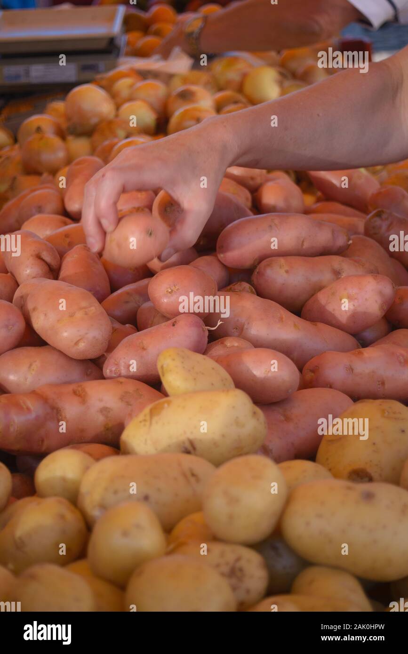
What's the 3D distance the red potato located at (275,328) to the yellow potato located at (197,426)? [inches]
7.5

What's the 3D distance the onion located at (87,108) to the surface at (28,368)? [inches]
23.4

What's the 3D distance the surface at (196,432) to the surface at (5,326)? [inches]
8.1

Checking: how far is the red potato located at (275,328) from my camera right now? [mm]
808

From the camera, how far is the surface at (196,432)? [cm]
64.0

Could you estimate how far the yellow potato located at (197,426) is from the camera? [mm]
640

